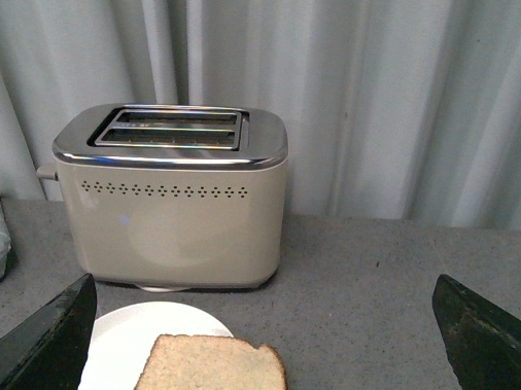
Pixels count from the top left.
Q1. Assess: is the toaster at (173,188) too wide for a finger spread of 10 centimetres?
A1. yes

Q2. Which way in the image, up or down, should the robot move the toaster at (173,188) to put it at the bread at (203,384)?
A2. down

